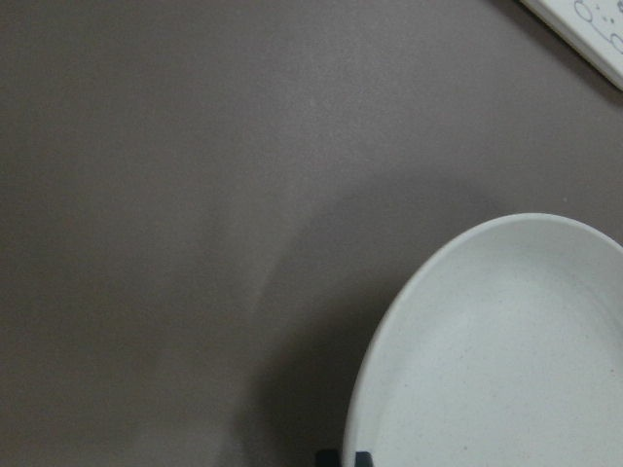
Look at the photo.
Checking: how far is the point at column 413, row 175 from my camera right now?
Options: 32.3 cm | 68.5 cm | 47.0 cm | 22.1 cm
22.1 cm
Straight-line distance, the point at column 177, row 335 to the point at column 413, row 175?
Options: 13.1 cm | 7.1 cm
13.1 cm
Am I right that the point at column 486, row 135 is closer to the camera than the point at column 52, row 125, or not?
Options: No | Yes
No
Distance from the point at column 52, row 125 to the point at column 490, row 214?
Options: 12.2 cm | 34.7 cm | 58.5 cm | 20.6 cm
20.6 cm
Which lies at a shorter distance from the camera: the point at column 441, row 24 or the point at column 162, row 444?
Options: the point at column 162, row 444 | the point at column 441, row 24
the point at column 162, row 444
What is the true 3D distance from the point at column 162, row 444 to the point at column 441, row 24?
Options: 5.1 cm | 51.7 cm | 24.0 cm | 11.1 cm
24.0 cm
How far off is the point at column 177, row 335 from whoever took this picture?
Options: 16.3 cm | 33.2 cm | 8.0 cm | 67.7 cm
16.3 cm
